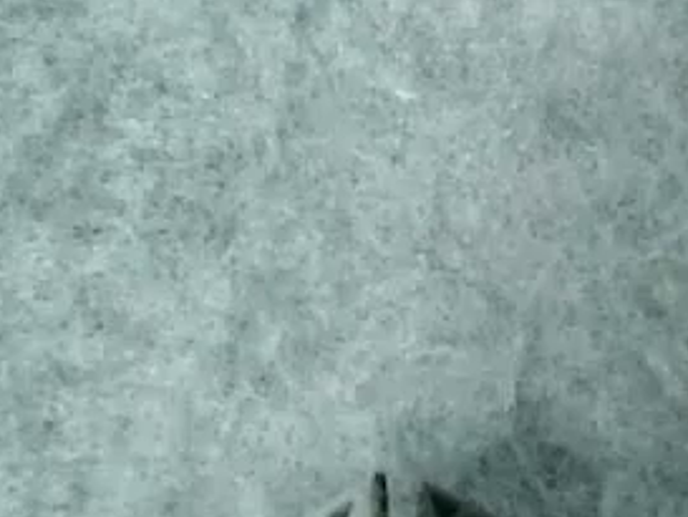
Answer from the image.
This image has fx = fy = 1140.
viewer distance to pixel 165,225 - 174 mm
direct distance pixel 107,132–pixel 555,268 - 69 mm
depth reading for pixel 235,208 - 174 mm
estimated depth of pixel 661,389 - 159 mm
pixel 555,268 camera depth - 166 mm
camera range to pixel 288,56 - 180 mm
